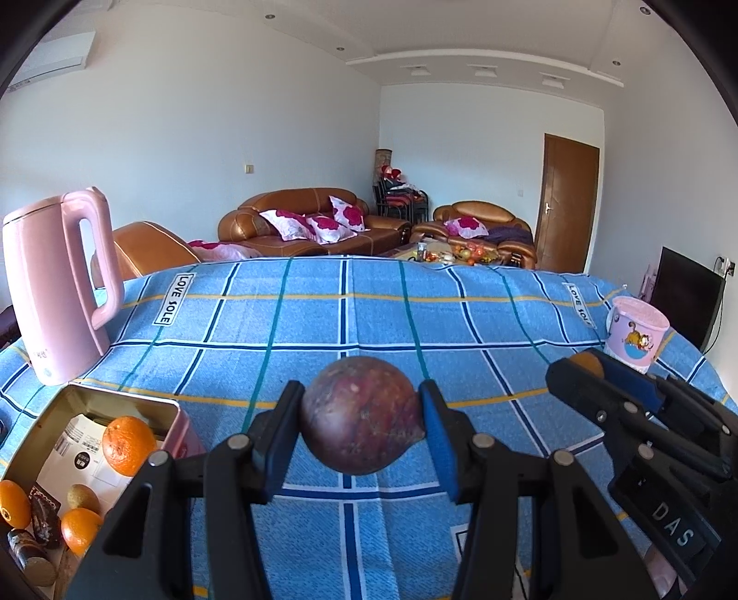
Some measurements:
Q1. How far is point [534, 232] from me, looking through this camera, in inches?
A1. About 134.4 inches

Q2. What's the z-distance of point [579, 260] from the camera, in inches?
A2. About 126.1 inches

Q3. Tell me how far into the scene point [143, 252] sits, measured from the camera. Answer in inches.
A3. About 32.7 inches

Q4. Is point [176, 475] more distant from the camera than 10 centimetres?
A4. Nope

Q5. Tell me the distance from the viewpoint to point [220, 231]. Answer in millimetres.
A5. About 2203 millimetres

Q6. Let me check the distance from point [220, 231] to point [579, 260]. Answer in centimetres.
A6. About 459.6 centimetres

